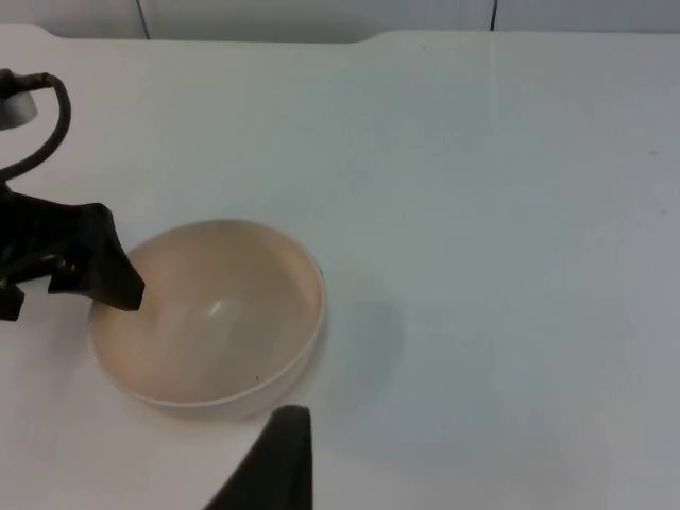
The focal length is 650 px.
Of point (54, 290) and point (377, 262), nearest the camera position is point (54, 290).
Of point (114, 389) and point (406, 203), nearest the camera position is point (114, 389).
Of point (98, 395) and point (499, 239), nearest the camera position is point (98, 395).
